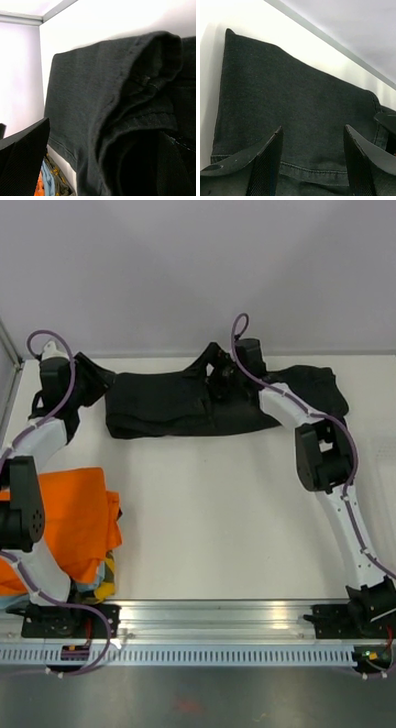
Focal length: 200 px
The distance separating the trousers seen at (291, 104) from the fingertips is 0.14 metres.
